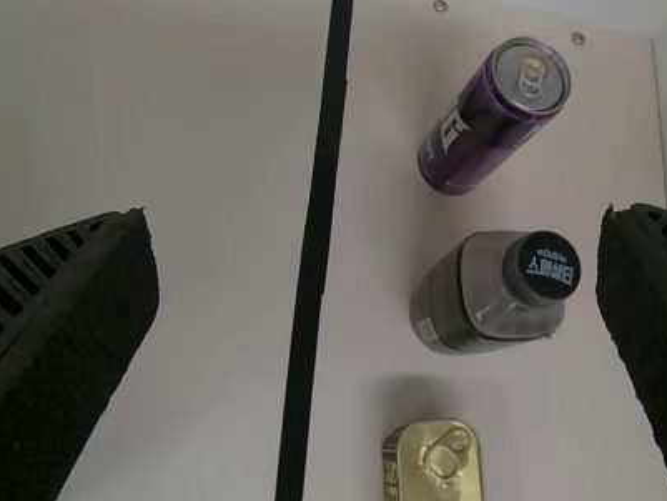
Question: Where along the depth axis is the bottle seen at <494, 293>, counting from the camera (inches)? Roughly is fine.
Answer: 14 in

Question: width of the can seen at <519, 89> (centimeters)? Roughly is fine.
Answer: 5 cm

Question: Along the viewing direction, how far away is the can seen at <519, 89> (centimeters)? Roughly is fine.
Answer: 40 cm

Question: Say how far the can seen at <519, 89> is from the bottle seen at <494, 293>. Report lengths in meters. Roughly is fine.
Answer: 0.13 m

